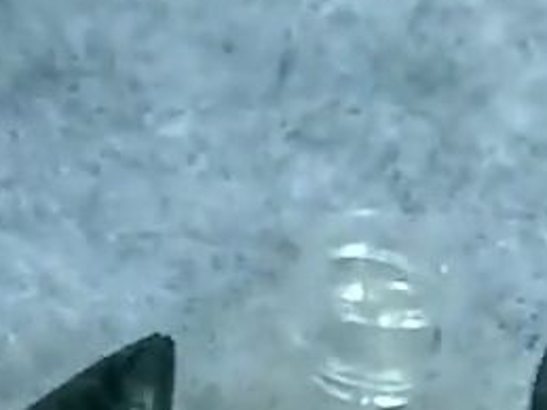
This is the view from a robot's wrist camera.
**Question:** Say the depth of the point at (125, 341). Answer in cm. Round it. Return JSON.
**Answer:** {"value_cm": 13}

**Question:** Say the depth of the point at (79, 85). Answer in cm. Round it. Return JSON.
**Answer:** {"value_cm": 12}

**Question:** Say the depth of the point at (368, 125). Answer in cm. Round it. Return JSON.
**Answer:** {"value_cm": 12}

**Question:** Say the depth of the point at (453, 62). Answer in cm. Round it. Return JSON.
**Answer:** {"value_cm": 11}

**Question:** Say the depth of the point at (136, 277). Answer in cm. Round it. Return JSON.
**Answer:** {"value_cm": 13}

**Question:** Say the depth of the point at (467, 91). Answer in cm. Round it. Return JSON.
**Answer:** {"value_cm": 12}

